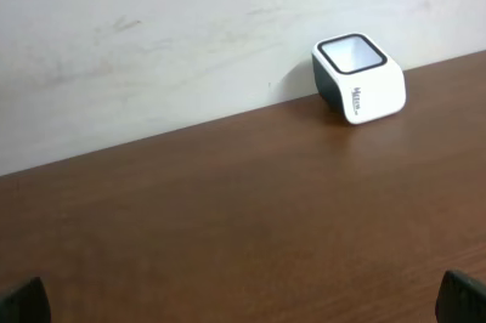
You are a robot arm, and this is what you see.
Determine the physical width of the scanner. 11.5 centimeters.
